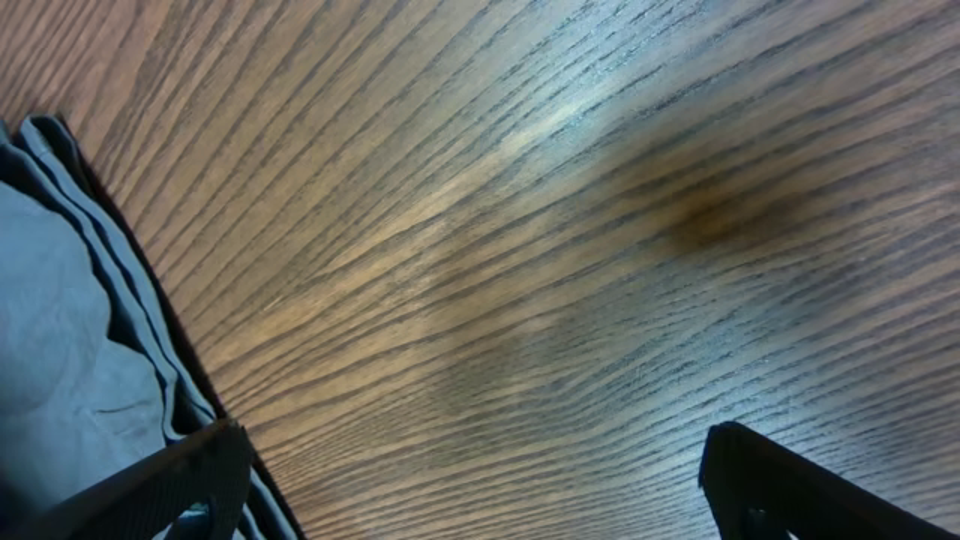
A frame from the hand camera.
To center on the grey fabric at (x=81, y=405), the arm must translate left.
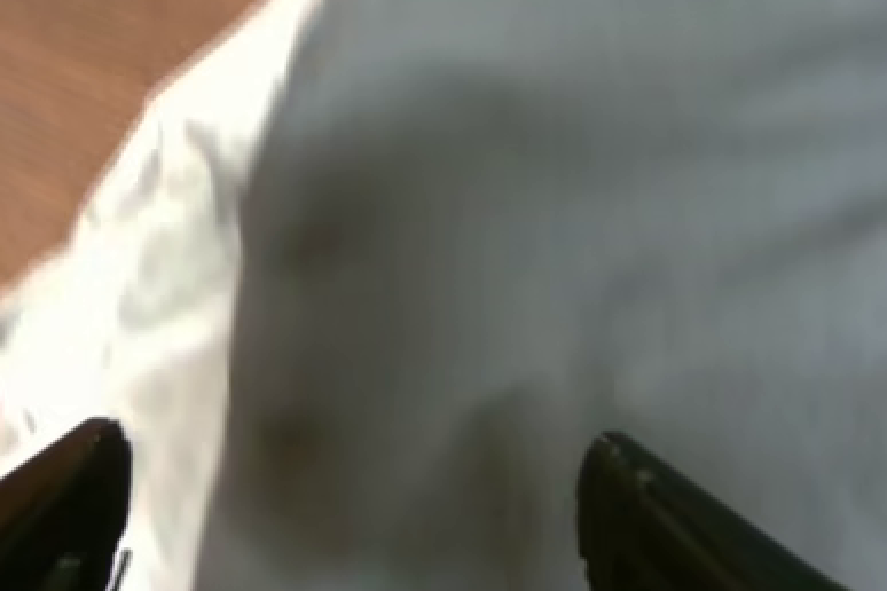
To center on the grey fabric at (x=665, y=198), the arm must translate right.
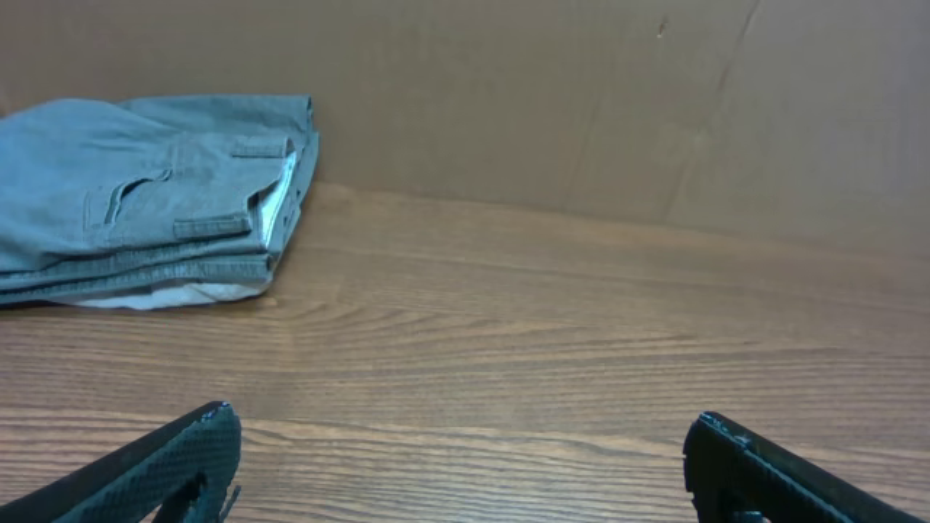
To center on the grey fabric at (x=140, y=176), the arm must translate left.
